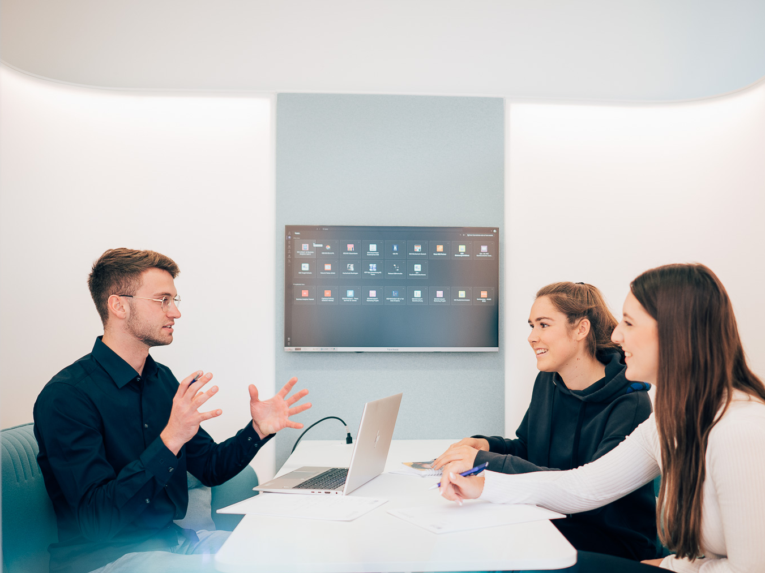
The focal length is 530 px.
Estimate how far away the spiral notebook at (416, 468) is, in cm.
191.2
